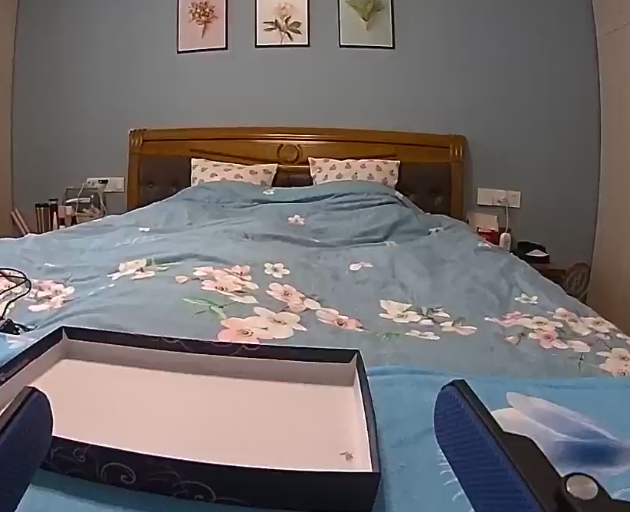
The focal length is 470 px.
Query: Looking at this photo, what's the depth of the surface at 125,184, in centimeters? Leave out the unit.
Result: 255
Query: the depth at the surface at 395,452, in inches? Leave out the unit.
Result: 13
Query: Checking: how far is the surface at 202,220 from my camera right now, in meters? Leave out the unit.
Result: 1.76
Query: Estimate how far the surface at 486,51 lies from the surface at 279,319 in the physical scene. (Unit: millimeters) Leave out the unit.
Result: 2188
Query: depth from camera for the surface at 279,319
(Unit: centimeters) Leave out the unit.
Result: 73
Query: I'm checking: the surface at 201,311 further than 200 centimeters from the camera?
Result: no
